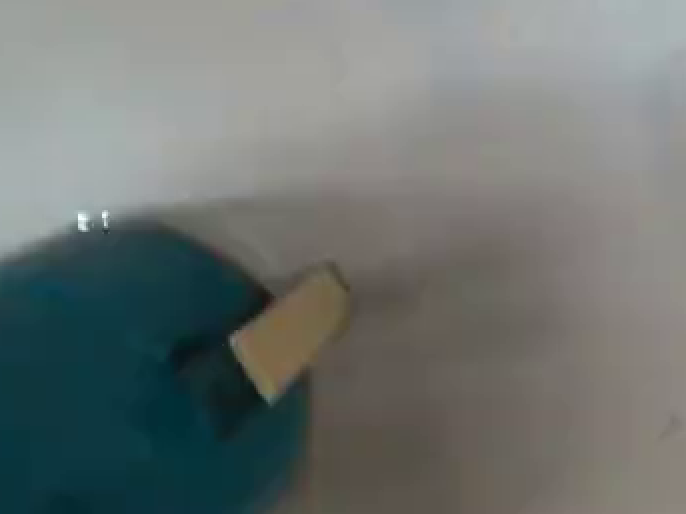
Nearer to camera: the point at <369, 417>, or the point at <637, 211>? point at <637, 211>
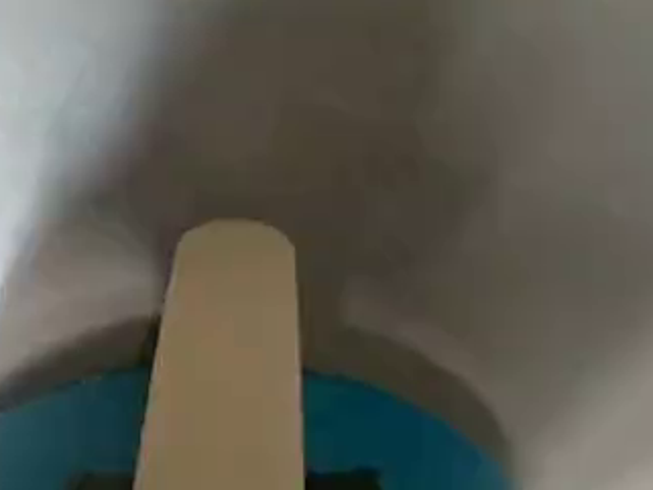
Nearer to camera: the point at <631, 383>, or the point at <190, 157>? point at <190, 157>
